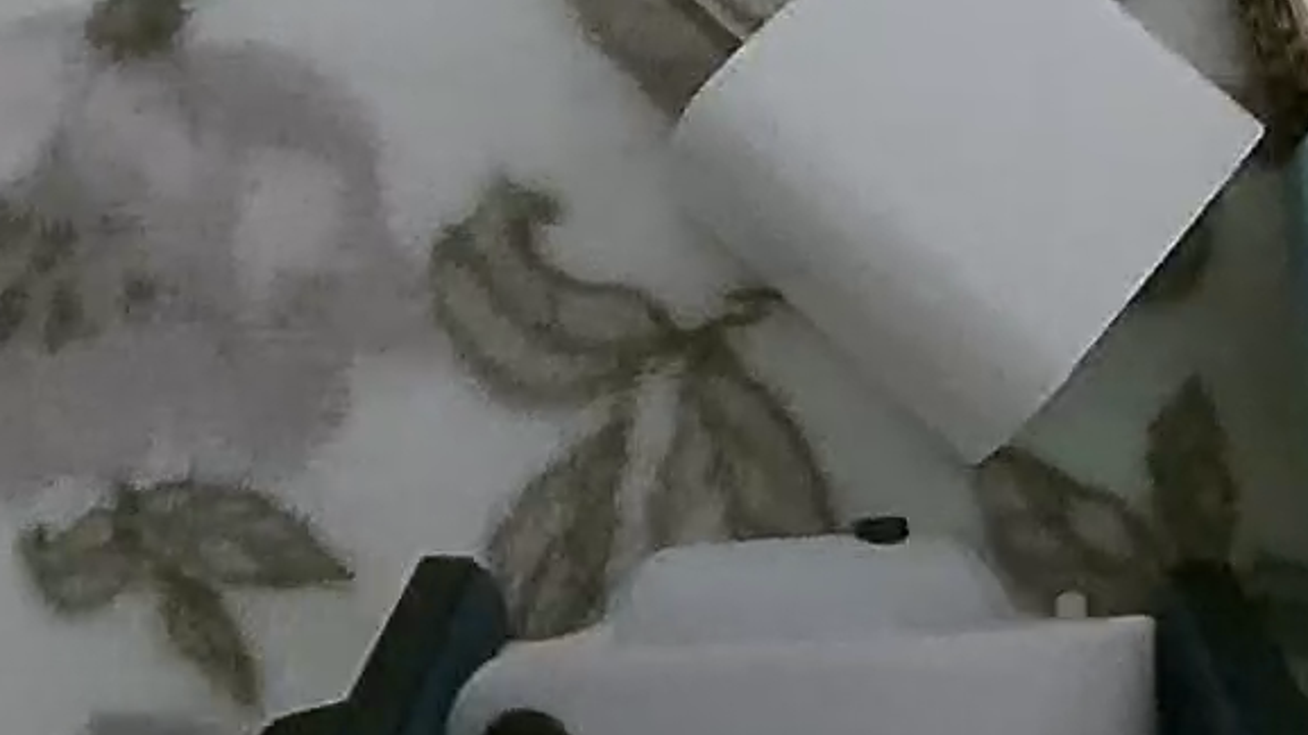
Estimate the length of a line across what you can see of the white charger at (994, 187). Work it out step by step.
Actual size ≈ 4.2 cm
Edges: (786, 3), (1127, 305)
Size in pixels = √((1127 - 786)² + (305 - 3)²) = 456 px
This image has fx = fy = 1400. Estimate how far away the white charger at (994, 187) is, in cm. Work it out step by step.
Depth = focal length × actual size / size in pixels = 1400 × 4.2 / 456 = 12.9 cm
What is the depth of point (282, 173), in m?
0.146
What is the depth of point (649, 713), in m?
0.094
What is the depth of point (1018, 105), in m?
0.128
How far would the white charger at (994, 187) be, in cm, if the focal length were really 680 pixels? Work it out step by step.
Depth = focal length × actual size / size in pixels = 680 × 4.2 / 456 = 6.3 cm
